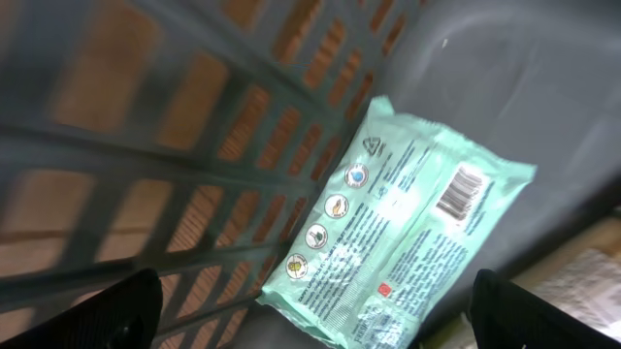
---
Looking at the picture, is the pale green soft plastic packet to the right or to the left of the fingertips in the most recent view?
right
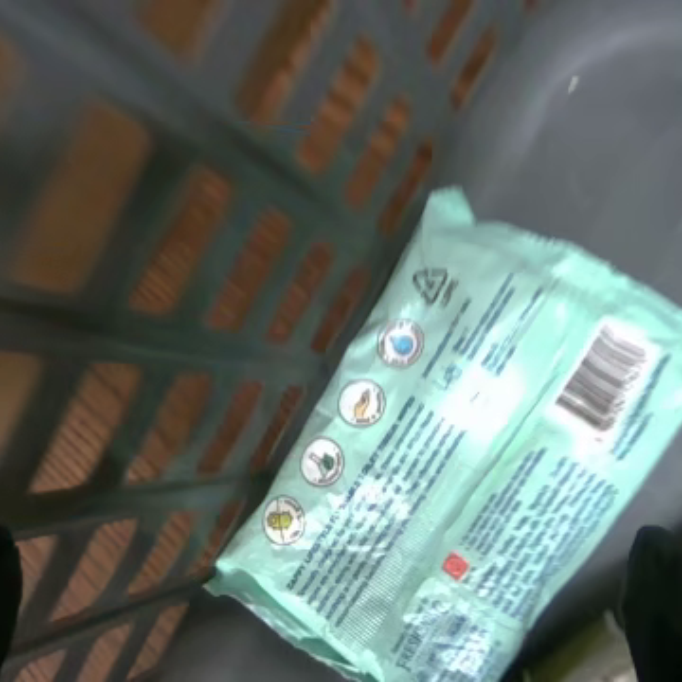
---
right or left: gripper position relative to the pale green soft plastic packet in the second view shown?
left
